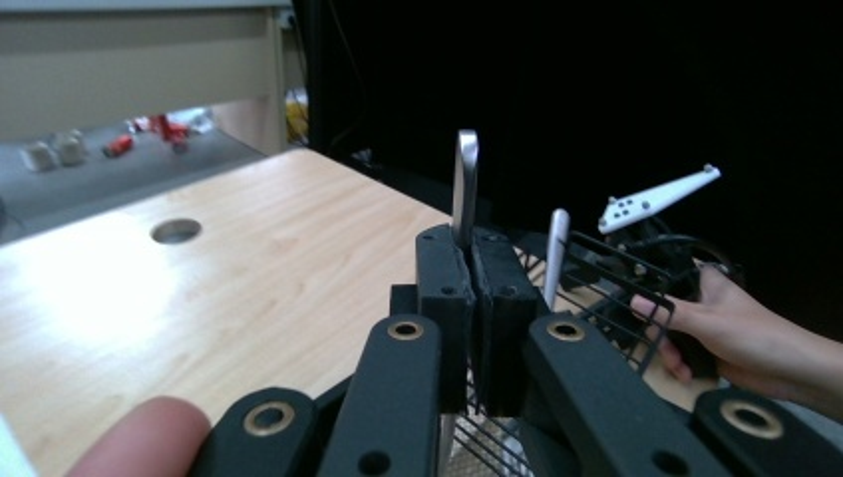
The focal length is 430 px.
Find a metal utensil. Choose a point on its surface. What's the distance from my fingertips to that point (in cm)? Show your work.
Where the fingertips would meet: pixel (458, 267), depth: about 11.4 cm
Metal utensil: pixel (464, 187), depth: about 9.7 cm
Ahead = object depth - fingertip depth = 9.7 - 11.4 = -1.7 cm
Right of the fingertips: about 0.0 cm
Down from the fingertips: about -1.9 cm
Straight-line distance = sqrt(ahead^2 + right^2 + down^2) = sqrt((-1.7)^2 + 0.0^2 + (-1.9)^2) = 2.5 cm
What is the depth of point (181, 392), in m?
0.312
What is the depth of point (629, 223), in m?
0.338
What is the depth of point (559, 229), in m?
0.285
